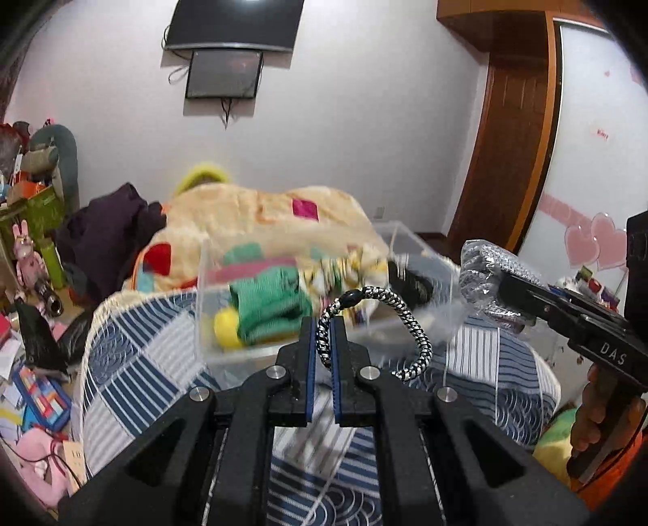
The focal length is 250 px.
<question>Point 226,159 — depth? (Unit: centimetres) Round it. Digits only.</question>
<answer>129</answer>
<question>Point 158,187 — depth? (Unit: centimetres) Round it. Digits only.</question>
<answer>120</answer>
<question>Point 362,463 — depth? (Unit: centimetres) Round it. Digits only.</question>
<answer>15</answer>
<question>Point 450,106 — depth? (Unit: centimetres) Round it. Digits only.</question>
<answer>159</answer>
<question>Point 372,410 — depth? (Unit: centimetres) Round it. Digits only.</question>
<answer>6</answer>
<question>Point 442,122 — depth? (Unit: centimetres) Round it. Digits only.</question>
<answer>165</answer>
